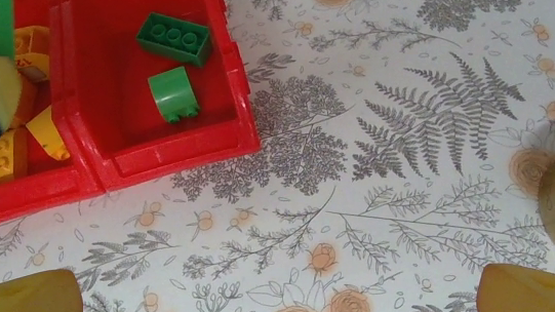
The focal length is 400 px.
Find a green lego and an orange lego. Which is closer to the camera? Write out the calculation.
Green lego: at (176, 39), depth ≈ 35.2 cm
Orange lego: at (40, 126), depth ≈ 31.7 cm
Depths: 31.7 < 35.2
Closer: orange lego
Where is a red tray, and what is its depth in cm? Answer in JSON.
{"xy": [92, 5], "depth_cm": 34.3}
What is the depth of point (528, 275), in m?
0.08
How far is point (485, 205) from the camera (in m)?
0.29
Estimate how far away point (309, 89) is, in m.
0.35
